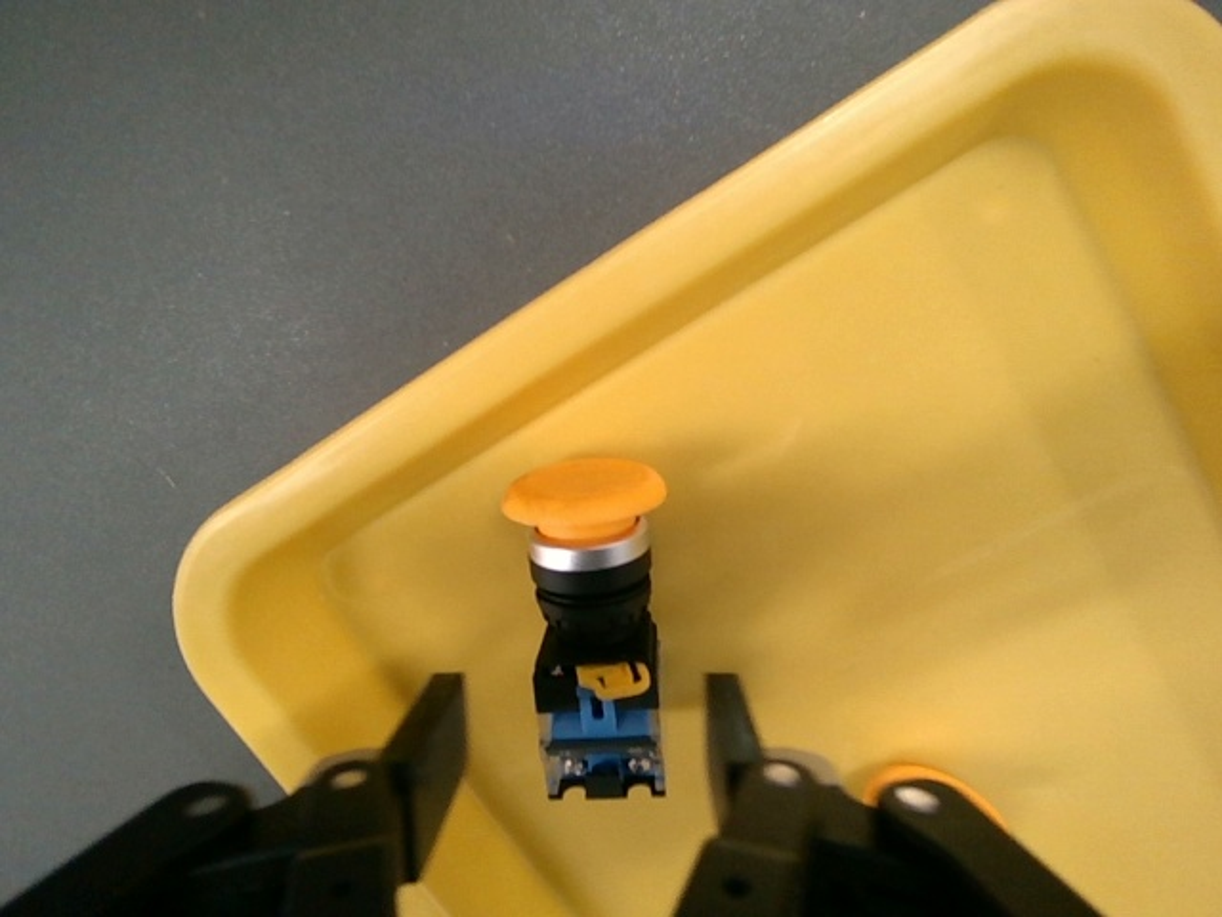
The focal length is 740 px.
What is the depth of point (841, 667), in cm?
20.6
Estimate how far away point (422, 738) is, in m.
0.13
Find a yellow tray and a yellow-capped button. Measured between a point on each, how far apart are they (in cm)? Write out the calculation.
Yellow tray: pixel (909, 362), depth ≈ 18.3 cm
Yellow-capped button: pixel (583, 501), depth ≈ 16.2 cm
Difference in the image plane ≈ 8.7 cm
Depth difference = 18.3 - 16.2 = 2.1 cm
Straight-line distance = sqrt(difference in the image plane^2 + depth difference^2) = sqrt(8.7^2 + 2.1^2) = 8.9 cm
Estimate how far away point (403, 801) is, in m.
0.12
